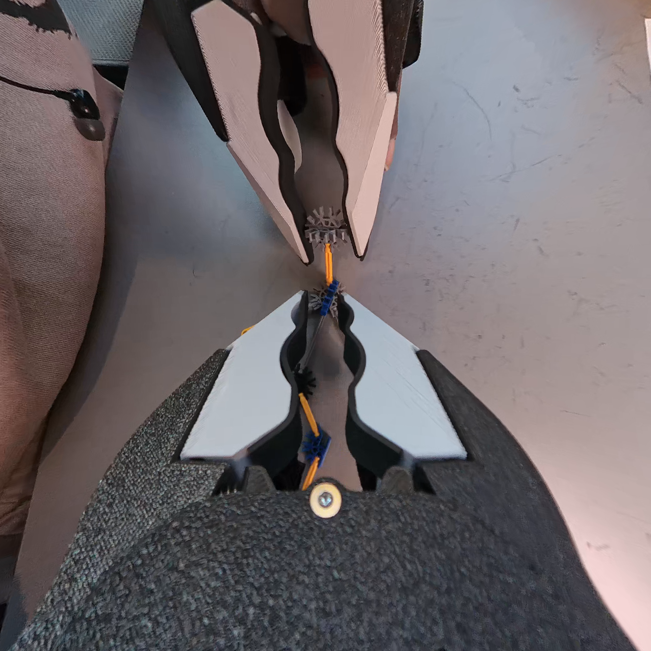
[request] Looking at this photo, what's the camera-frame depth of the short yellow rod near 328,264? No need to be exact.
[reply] 15 centimeters
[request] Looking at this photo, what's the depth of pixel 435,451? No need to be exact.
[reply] 6 centimeters
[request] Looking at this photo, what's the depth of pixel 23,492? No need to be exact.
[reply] 15 centimeters
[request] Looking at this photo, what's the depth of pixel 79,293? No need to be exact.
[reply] 15 centimeters
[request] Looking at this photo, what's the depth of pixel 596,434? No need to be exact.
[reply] 15 centimeters
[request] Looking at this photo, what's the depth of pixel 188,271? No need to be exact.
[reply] 17 centimeters
